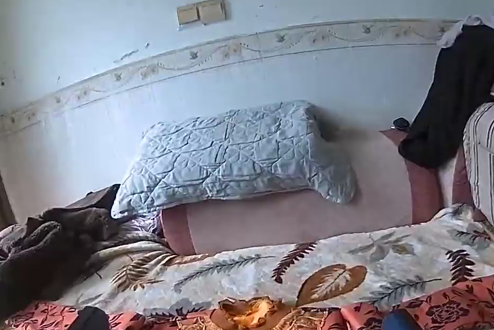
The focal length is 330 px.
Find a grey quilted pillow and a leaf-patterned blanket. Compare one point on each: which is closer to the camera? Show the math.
Grey quilted pillow: at (235, 155), depth ≈ 82.2 cm
Leaf-patterned blanket: at (389, 268), depth ≈ 64.3 cm
Depths: 64.3 < 82.2
Closer to the camera: leaf-patterned blanket
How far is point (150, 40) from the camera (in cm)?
102.5
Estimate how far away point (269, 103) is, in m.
1.067
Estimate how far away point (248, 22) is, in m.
0.973
